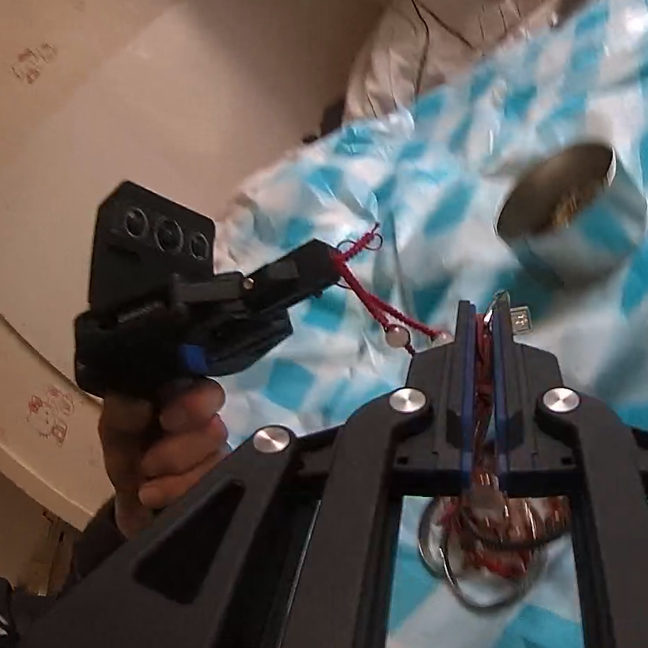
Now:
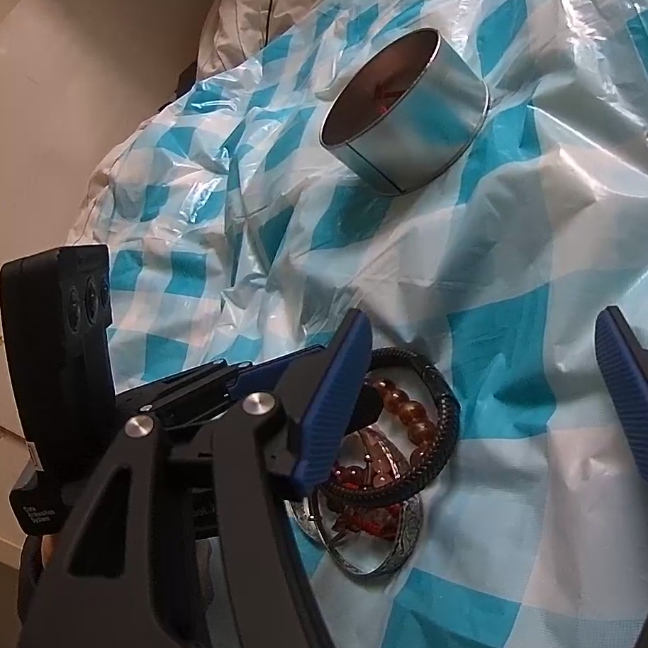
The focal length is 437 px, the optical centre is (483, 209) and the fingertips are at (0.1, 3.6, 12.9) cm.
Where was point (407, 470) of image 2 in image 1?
[541, 529]
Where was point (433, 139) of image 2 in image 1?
[599, 246]
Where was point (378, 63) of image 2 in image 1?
[555, 167]
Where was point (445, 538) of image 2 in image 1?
[563, 581]
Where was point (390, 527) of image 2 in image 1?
[516, 569]
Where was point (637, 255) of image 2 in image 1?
out of view
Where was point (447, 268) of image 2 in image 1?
[605, 370]
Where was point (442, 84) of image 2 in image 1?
[614, 201]
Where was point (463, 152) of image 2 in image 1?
[623, 262]
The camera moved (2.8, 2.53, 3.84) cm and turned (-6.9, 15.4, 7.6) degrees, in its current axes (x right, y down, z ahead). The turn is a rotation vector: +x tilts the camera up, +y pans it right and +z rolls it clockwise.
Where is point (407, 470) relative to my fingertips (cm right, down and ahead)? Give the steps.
Same point in image 1: (541, 529)
Lens distortion: too large to triangulate
Depth ≈ 14.6 cm
Right of the camera ≈ -2.9 cm
Down from the camera ≈ 10.1 cm
Offset = (right, down, depth) - fingertips = (-2.9, 10.1, 14.6) - (0.1, 3.6, 12.9) = (-3.0, 6.5, 1.7) cm
Between the fingers? no
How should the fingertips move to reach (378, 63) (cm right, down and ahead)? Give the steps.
Same point in image 1: (555, 167)
Lens distortion: too large to triangulate
Depth ≈ 28.7 cm
Right of the camera ≈ -7.4 cm
Down from the camera ≈ -10.2 cm
Offset = (right, down, depth) - fingertips = (-7.4, -10.2, 28.7) - (0.1, 3.6, 12.9) = (-7.5, -13.8, 15.8) cm
Between the fingers? no
